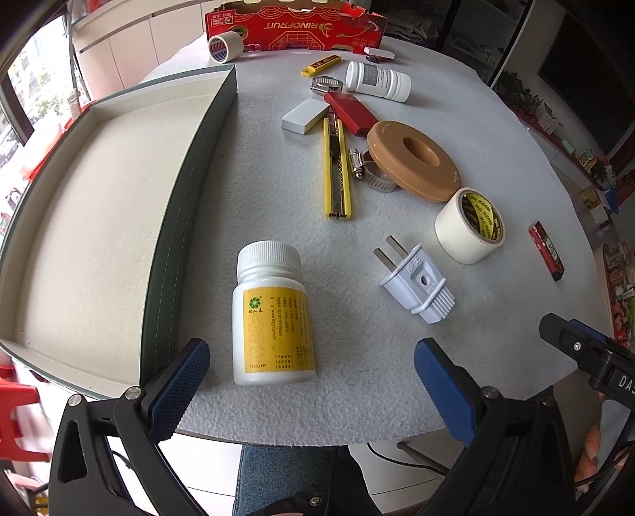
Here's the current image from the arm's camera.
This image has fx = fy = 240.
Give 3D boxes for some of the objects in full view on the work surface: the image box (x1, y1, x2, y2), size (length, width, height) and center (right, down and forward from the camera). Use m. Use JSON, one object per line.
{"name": "white electrical plug", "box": [374, 236, 455, 324], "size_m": [0.054, 0.030, 0.018], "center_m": [0.054, 0.014, 0.132]}

